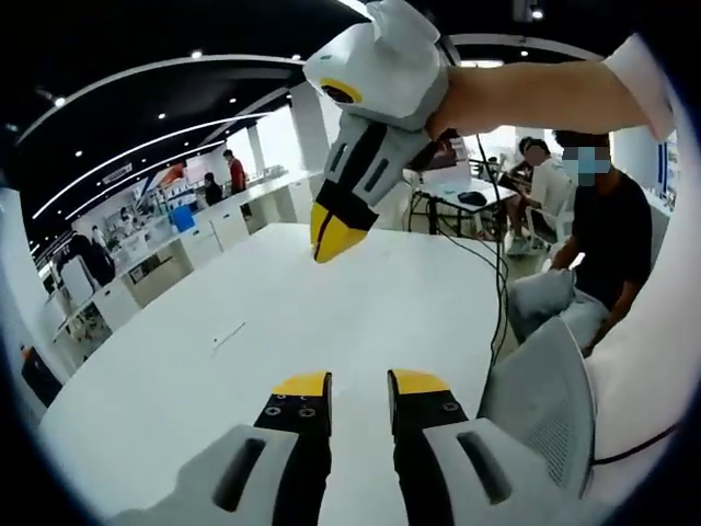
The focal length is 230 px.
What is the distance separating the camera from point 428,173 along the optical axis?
0.796 m

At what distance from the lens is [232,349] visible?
47.5 cm

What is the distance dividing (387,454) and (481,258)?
0.593 metres

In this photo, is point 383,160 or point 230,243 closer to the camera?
point 383,160

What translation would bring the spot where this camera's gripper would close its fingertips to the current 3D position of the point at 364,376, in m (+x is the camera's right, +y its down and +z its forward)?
(0.015, 0.151, 0.259)

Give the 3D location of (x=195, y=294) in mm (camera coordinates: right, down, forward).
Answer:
(-618, 117, 727)

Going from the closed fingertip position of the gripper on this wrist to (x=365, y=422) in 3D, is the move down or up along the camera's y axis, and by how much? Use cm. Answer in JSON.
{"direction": "down", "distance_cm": 19.7}

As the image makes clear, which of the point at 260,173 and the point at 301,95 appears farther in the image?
the point at 260,173

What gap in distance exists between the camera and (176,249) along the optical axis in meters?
2.055

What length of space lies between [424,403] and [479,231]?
213.9cm

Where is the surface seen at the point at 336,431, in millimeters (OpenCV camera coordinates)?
(-32, 261, 294)

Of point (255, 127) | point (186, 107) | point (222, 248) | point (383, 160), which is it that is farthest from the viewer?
point (255, 127)

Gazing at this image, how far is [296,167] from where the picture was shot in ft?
16.160

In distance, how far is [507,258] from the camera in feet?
5.996

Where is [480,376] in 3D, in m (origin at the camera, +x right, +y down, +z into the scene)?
(0.213, 0.196, 0.329)

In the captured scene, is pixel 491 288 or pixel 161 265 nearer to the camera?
pixel 491 288

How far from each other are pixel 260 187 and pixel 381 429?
3492 millimetres

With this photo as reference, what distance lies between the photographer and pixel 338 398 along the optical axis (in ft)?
1.143

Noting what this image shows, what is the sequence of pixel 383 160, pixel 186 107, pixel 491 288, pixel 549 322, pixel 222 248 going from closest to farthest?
pixel 383 160 < pixel 549 322 < pixel 491 288 < pixel 222 248 < pixel 186 107

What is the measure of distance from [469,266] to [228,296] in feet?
2.481

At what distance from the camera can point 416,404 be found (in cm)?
7.4

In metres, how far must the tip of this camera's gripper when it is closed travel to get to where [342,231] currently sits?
0.090

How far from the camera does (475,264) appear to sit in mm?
615

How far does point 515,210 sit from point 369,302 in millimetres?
1844

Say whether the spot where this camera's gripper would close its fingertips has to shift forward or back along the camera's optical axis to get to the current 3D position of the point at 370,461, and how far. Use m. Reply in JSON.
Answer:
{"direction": "forward", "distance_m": 0.117}

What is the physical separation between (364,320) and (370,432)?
259mm

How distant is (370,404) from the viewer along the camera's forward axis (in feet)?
1.080
